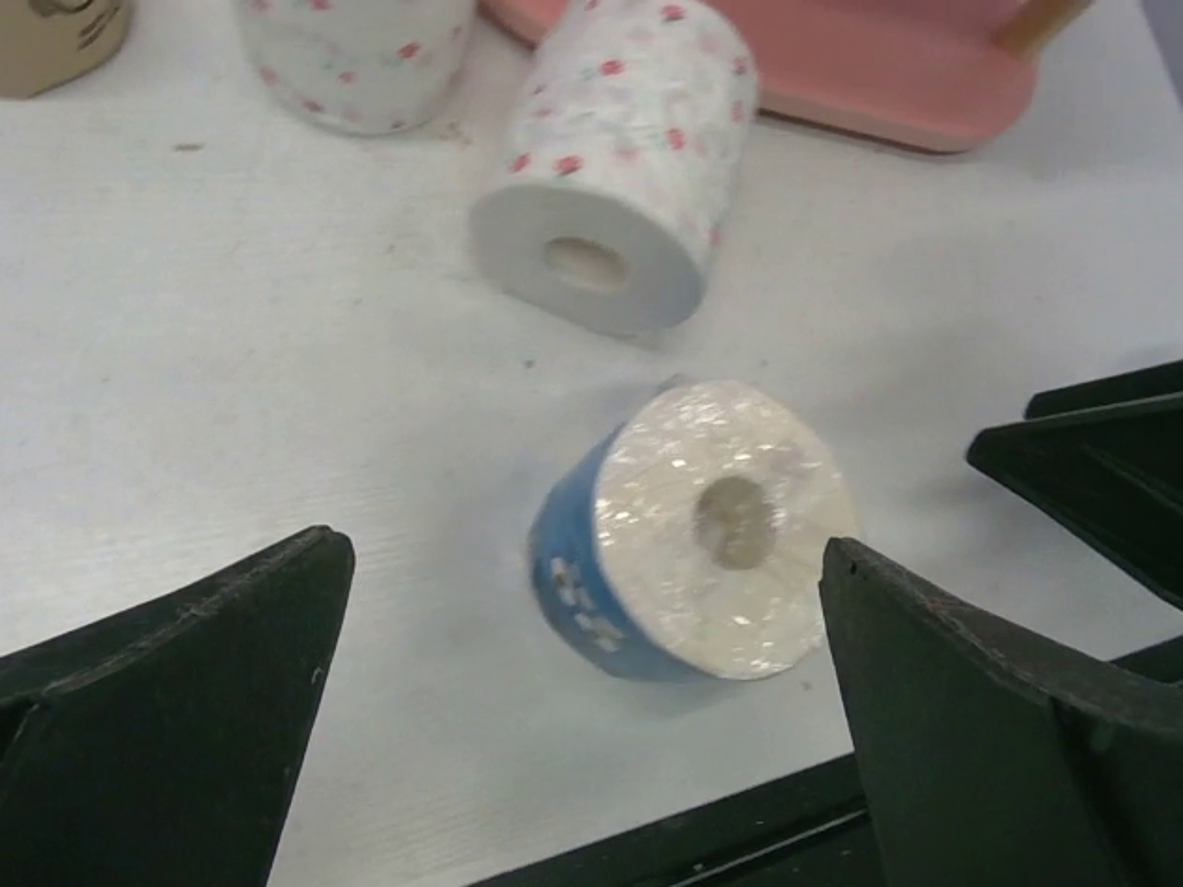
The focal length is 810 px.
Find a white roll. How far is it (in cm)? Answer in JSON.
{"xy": [359, 60], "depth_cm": 34.9}
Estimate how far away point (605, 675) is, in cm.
37.3
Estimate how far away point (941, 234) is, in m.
0.508
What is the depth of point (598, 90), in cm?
32.5
